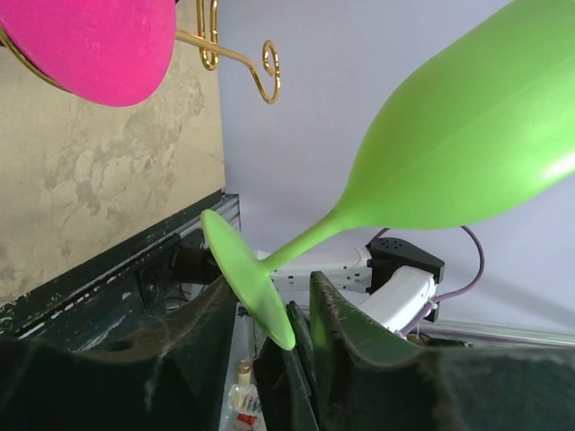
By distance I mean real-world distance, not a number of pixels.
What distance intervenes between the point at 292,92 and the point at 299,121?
65mm

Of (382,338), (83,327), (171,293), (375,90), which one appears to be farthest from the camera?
(375,90)

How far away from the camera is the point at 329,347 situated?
3.23 inches

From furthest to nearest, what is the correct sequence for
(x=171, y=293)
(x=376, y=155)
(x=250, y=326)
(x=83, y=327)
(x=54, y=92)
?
(x=250, y=326)
(x=171, y=293)
(x=83, y=327)
(x=54, y=92)
(x=376, y=155)

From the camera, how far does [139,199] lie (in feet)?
1.718

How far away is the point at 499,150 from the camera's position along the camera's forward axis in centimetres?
12.5

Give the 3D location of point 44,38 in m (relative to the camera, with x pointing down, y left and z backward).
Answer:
(-0.043, 0.059, -0.082)

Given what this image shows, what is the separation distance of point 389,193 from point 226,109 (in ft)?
2.386

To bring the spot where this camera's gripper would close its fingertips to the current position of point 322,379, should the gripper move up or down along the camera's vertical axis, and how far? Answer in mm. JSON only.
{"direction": "down", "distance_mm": 21}

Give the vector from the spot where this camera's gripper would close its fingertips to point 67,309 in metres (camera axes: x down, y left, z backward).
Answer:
(0.082, 0.255, -0.258)

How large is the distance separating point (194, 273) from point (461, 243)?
570mm

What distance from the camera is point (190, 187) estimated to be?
2.190ft

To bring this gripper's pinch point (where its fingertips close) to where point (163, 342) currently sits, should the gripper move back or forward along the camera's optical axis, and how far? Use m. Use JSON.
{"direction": "back", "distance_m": 0.075}

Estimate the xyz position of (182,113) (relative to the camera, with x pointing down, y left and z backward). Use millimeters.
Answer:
(-189, 196, -626)

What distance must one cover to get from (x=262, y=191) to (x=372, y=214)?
2.323 ft

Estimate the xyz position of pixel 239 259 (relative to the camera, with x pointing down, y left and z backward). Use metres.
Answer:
(0.018, 0.022, -0.148)

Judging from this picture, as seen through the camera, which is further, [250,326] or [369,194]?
[250,326]

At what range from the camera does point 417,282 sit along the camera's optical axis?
47.4cm

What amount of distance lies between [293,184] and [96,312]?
19.63 inches

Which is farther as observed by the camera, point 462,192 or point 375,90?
point 375,90

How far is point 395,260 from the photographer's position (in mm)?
525

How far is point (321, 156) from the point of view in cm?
78.7

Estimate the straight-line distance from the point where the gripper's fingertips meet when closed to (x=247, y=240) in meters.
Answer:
0.766

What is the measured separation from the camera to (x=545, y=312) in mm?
762

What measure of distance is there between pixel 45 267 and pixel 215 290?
36.0 cm

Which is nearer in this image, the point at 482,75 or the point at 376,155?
the point at 482,75

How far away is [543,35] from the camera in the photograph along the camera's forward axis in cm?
11.9
